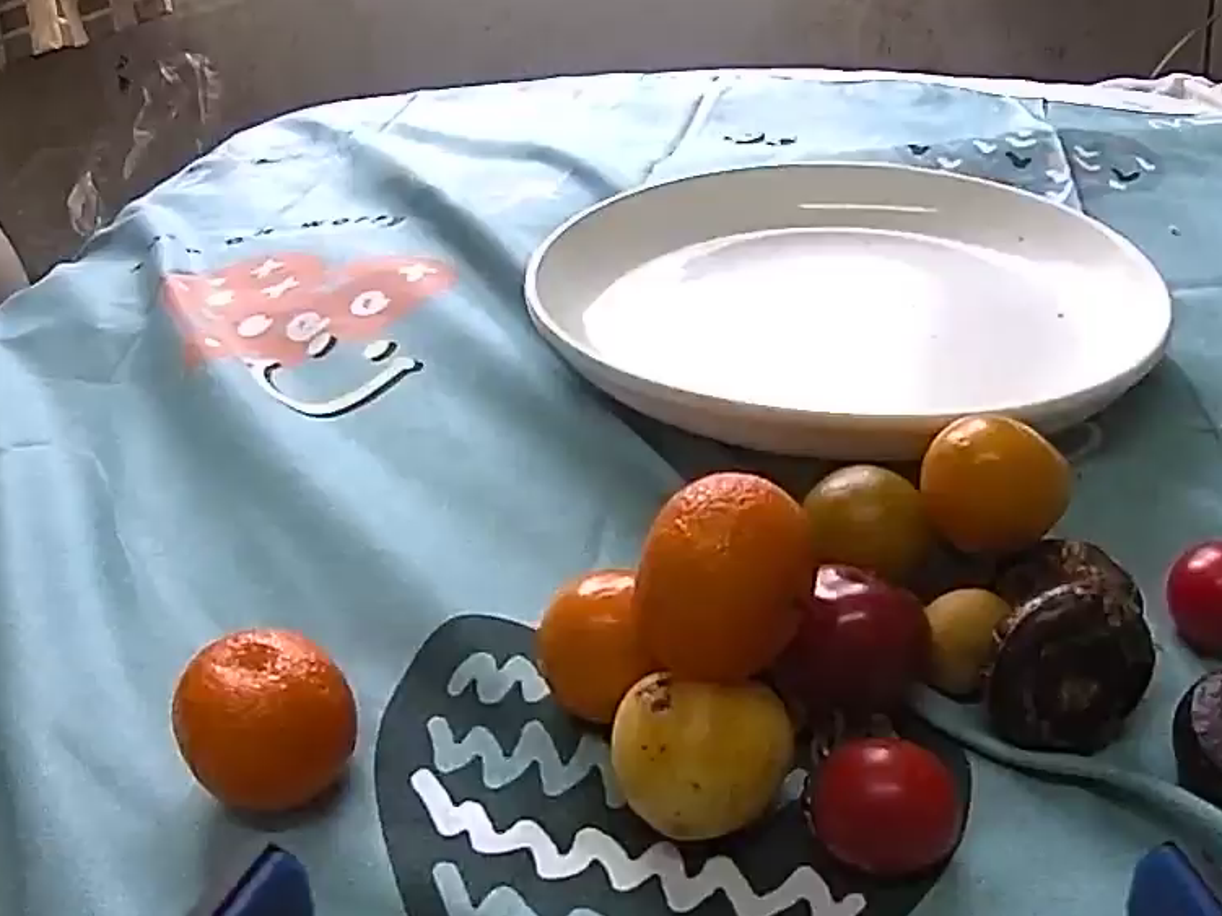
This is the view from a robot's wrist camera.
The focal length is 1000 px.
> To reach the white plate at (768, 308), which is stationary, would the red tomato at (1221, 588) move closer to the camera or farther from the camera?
farther
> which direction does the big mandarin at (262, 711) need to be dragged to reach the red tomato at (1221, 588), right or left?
right
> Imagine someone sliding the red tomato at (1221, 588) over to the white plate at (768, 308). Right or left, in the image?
left
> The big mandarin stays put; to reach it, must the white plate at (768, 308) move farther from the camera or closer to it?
closer
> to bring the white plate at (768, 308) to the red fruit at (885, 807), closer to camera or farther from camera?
closer
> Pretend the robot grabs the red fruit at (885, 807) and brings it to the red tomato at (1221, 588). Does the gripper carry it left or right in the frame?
right
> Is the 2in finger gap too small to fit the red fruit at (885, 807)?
no
